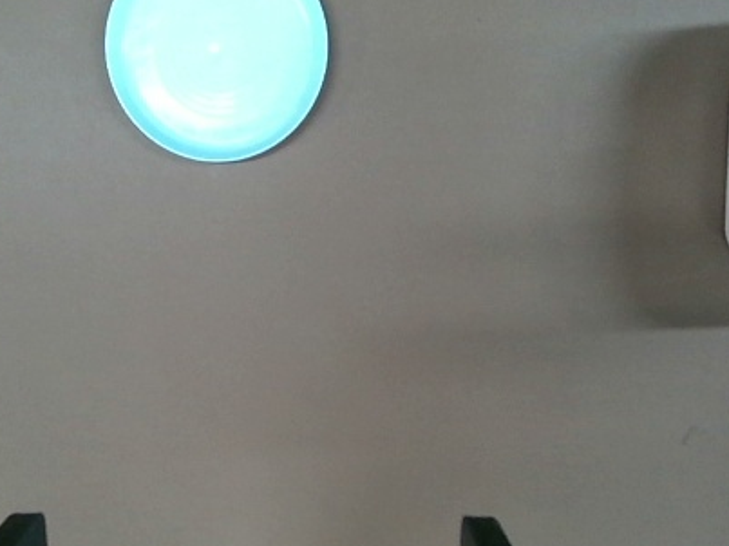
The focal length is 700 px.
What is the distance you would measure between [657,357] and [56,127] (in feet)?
1.885

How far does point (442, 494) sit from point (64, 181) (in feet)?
1.483

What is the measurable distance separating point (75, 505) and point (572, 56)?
61.0 cm

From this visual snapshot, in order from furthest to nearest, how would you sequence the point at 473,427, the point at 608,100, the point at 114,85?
1. the point at 473,427
2. the point at 608,100
3. the point at 114,85

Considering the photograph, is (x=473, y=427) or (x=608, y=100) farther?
(x=473, y=427)

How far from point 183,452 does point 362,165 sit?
31.4 centimetres

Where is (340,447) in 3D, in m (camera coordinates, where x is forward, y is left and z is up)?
(0.655, 0.023, -0.164)

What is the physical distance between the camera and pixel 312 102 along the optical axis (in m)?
0.588

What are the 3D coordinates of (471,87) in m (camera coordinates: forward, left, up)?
(0.610, -0.089, 0.157)

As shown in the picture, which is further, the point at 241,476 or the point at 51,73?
the point at 241,476

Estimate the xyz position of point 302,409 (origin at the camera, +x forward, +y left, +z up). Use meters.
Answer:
(0.647, 0.058, -0.127)

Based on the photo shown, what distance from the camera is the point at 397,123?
0.611 metres

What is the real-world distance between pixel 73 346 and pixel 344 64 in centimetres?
35.2

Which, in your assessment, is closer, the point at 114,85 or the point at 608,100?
the point at 114,85

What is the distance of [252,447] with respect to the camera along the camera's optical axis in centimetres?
65.0

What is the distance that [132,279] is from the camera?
2.026ft

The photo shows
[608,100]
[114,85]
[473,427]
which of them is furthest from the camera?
[473,427]

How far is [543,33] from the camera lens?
23.90 inches

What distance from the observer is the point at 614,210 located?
0.635m

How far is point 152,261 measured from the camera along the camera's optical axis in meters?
0.616

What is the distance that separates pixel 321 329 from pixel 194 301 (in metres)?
0.118

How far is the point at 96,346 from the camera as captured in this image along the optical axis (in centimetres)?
62.5

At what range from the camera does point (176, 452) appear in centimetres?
64.6
